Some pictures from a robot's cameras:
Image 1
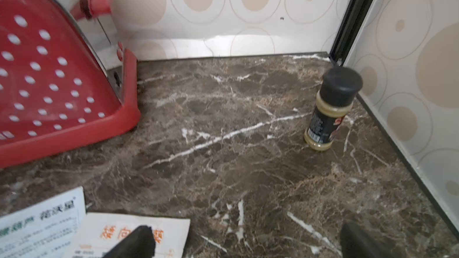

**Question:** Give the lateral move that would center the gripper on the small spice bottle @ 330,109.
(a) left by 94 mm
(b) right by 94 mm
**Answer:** b

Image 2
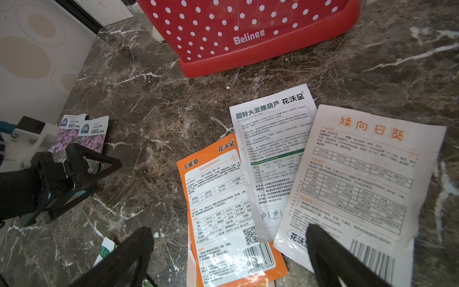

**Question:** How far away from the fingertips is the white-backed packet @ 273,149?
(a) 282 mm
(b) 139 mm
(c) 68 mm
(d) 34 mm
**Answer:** b

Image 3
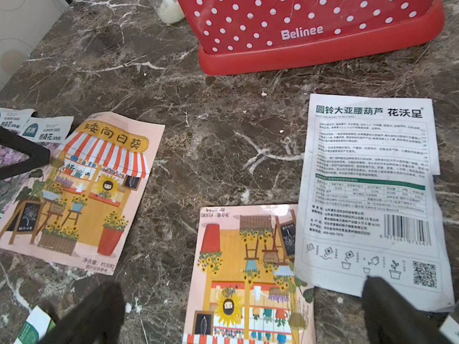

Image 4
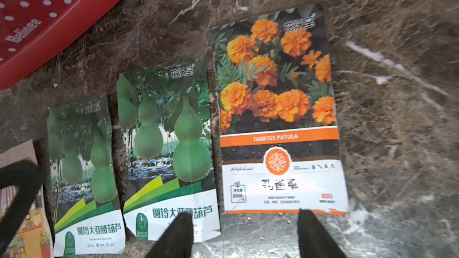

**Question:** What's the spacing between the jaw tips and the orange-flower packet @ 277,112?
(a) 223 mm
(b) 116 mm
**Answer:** b

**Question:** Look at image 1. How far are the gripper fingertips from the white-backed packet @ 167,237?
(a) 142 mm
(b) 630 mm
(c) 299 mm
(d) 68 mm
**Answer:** a

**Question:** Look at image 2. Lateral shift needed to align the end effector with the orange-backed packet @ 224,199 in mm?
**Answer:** Left by 7 mm

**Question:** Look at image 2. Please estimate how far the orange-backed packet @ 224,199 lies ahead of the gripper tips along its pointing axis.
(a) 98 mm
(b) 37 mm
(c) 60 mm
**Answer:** a

